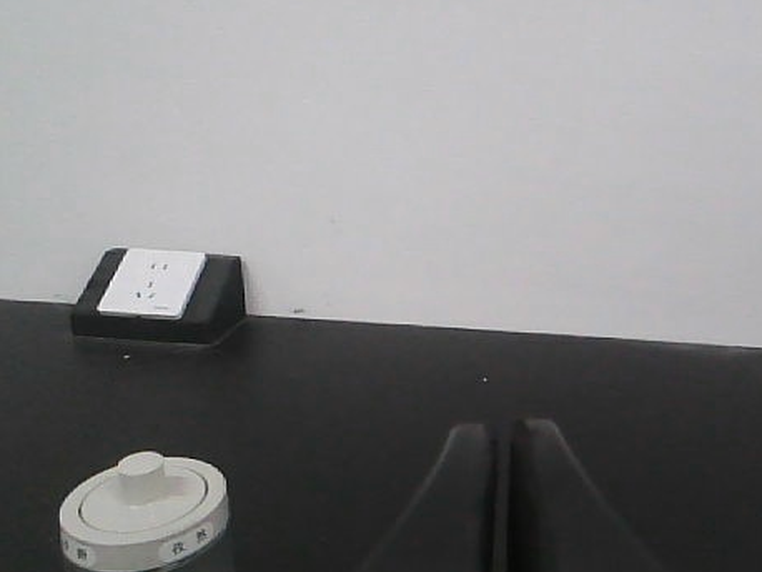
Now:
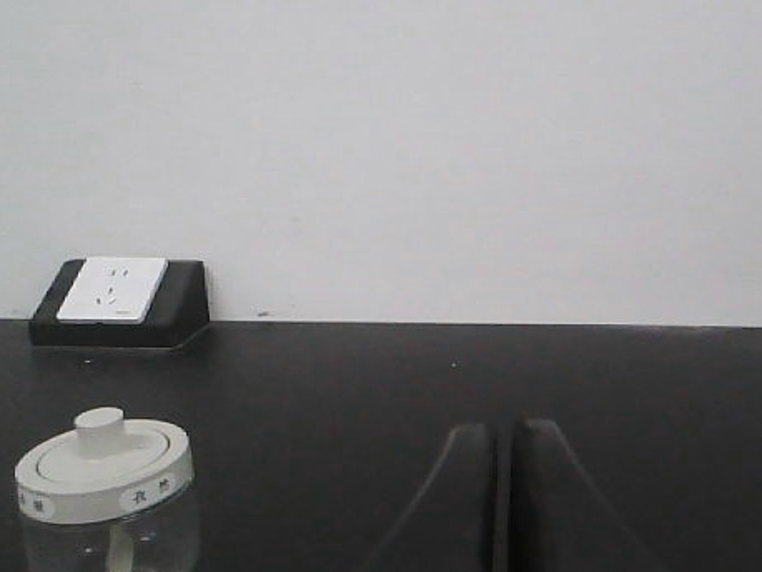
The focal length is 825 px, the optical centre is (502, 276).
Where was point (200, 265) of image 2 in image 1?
[238, 260]
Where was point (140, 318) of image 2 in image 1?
[179, 314]
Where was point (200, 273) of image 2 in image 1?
[238, 269]
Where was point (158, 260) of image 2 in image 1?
[198, 255]
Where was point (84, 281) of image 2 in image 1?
[124, 273]
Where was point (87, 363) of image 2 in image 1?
[126, 358]
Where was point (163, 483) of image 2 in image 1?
[201, 532]
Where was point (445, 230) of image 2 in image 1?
[481, 237]
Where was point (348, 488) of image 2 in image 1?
[378, 518]
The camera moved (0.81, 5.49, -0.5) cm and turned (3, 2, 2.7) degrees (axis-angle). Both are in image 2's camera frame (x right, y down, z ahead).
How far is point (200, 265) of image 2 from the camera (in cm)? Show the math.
In image 1: (238, 260)
Lens distortion: small
Without the rotation = (238, 260) rotated by (-3, -2, -2.7) degrees = (206, 317)
Parallax in y = 317 − 265 = 52 px
Pixels from centre = 317 − 276 = 41 px
Depth = (focal length × move down − pixels from centre × move ahead) ÷ parallax = (825 × 5.49 − 41 × (-0.5)) ÷ 52 = (4529.25 − (-20.5)) ÷ 52 = 4549.75 ÷ 52 = 87.5 cm
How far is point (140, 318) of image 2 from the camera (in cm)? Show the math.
In image 1: (179, 314)
Lens distortion: small
Without the rotation = (179, 314) rotated by (-3, -2, -2.7) degrees = (147, 374)
Parallax in y = 374 − 318 = 56 px
Pixels from centre = 374 − 276 = 98 px
Depth = (focal length × move down − pixels from centre × move ahead) ÷ parallax = (825 × 5.49 − 98 × (-0.5)) ÷ 56 = (4529.25 − (-49)) ÷ 56 = 4578.25 ÷ 56 = 81.8 cm
